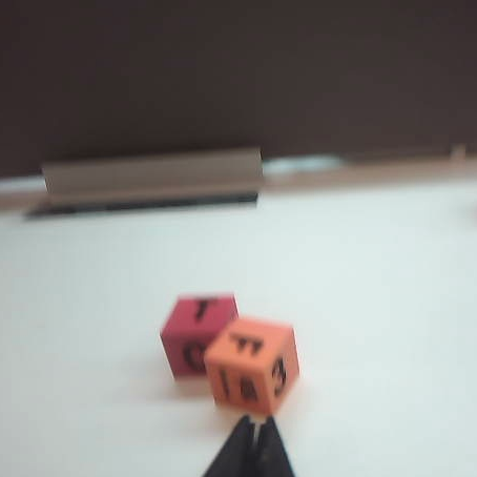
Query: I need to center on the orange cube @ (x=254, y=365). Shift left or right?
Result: left
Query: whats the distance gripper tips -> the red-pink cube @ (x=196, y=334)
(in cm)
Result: 29.1
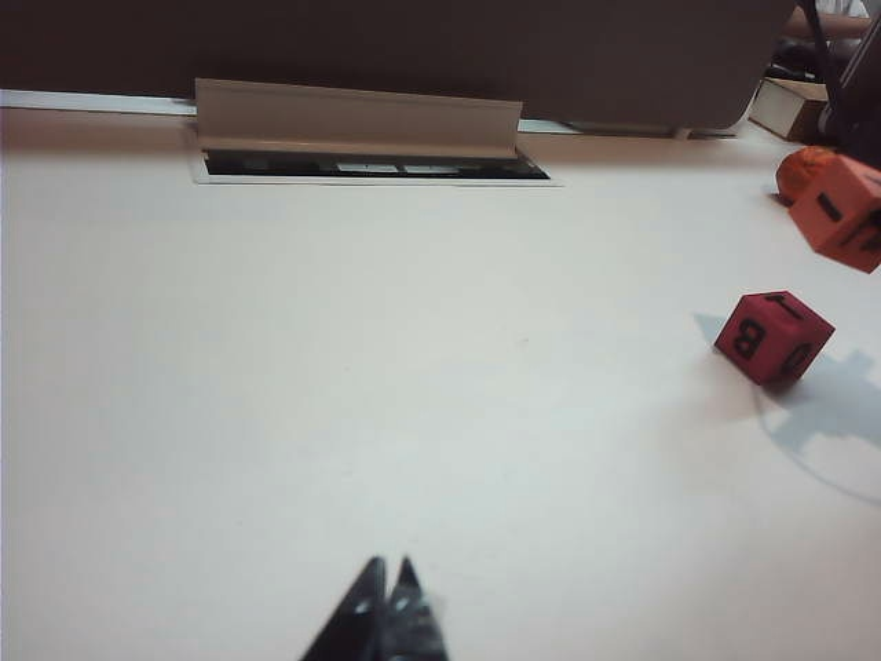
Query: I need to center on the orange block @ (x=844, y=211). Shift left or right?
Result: right
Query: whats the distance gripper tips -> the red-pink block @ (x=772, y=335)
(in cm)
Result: 44.6
